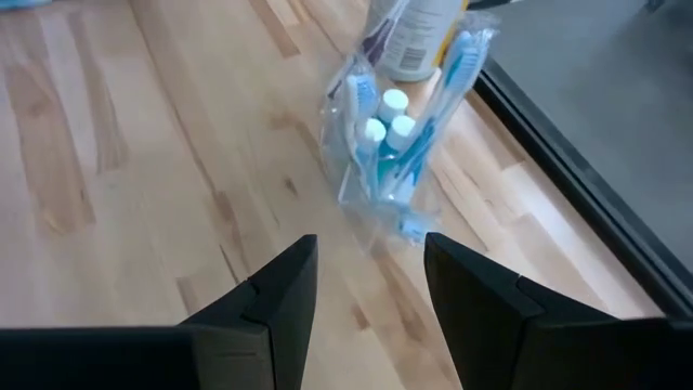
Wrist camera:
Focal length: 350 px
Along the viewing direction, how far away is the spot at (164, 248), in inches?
Roughly 12.2 inches.
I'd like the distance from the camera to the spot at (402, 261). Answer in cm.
Roughly 33.7 centimetres.
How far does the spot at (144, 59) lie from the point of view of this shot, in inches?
Roughly 15.8 inches.
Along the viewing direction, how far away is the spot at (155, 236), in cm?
Roughly 31.2 centimetres.
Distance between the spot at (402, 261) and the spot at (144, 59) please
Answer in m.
Roughly 0.365 metres.
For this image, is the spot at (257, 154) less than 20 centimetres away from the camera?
No.
